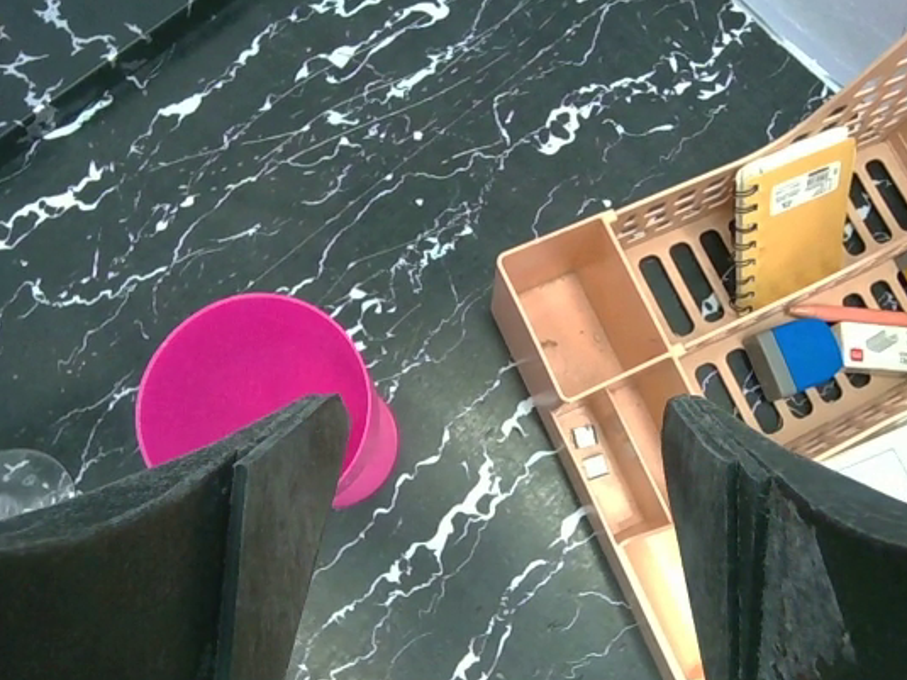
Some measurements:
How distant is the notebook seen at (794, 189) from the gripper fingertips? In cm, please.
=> 30.3 centimeters
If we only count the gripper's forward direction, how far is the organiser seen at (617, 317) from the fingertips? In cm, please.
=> 17.4 centimeters
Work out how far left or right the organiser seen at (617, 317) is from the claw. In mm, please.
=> 61 millimeters to the right
